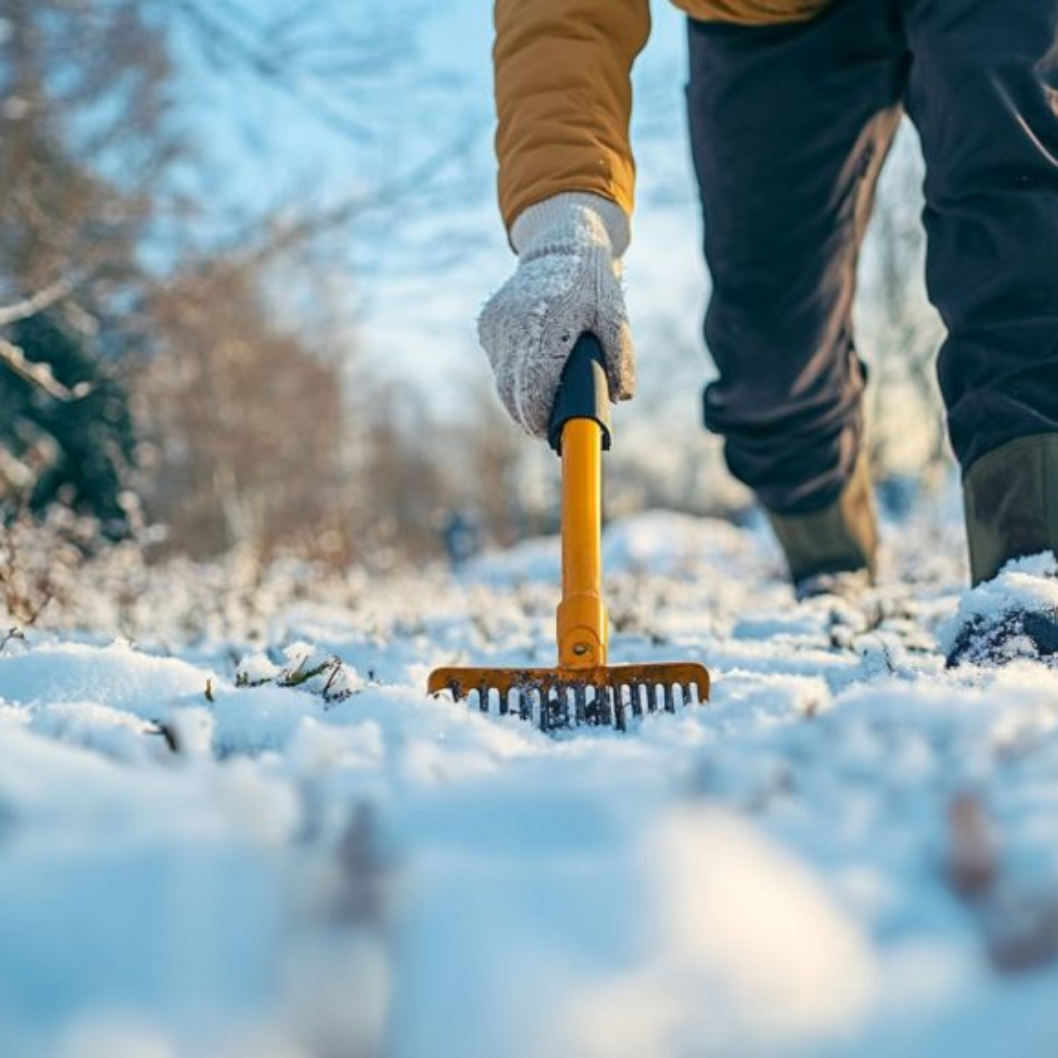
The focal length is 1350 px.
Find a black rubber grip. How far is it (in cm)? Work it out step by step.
Position in the image: (582, 392)
Edges: (559, 454), (593, 335)
Size in the image = √((593 − 559)² + (454 − 335)²) = 124 px
Real size ≈ 9.4 cm
Depth = focal length × real size ÷ size in the image = 1350 × 9.4 ÷ 124 = 102.3 cm
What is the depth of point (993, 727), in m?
0.585
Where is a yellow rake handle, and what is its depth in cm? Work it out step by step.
Position in the image: (581, 502)
Edges: (581, 337), (581, 667)
Size in the image = 667 − 337 = 330 px
Real size ≈ 23.6 cm
Depth = focal length × real size ÷ size in the image = 1350 × 23.6 ÷ 330 = 96.5 cm
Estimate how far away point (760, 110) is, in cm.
142.3
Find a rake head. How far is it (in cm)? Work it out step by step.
Position in the image: (577, 690)
Edges: (431, 690), (705, 690)
Size in the image = 705 − 431 = 274 px
Real size ≈ 17.8 cm
Depth = focal length × real size ÷ size in the image = 1350 × 17.8 ÷ 274 = 87.7 cm
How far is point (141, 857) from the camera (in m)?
0.497
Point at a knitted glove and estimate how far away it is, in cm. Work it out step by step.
Position in the image: (559, 304)
Edges: (528, 432), (586, 193)
Size in the image = √((586 − 528)² + (432 − 193)²) = 246 px
Real size ≈ 19.4 cm
Depth = focal length × real size ÷ size in the image = 1350 × 19.4 ÷ 246 = 106.5 cm
